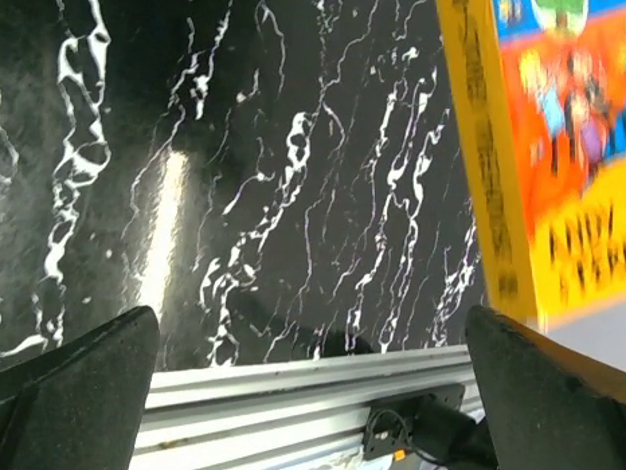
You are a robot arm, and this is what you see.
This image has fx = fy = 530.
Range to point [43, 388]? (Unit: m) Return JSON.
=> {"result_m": 0.085}
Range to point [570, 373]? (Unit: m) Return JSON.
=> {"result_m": 0.091}
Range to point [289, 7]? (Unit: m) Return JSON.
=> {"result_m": 0.365}
